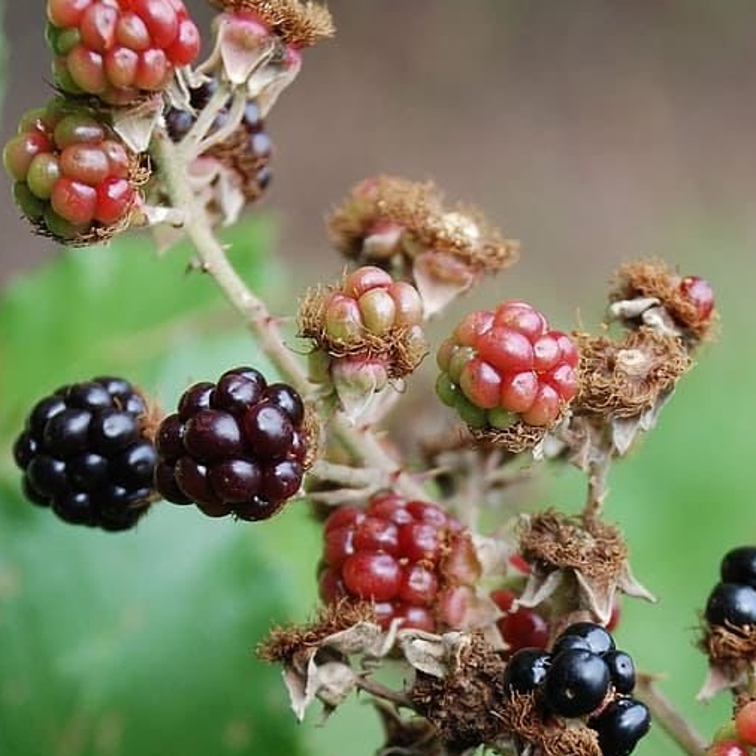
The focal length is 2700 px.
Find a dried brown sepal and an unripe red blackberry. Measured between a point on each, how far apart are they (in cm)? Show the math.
Dried brown sepal: at (416, 226), depth ≈ 24.9 cm
Unripe red blackberry: at (399, 564), depth ≈ 23.6 cm
Gap in the image plane ≈ 3.2 cm
Depth gap = 24.9 - 23.6 = 1.3 cm
Straight-line distance = √(gap in the image plane² + depth gap²) = √(3.2² + 1.3²) = 3.5 cm
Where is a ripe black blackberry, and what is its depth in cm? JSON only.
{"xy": [235, 447], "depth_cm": 22.6}
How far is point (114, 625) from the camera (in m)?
0.332
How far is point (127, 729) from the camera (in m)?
0.332
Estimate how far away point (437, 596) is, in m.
0.237
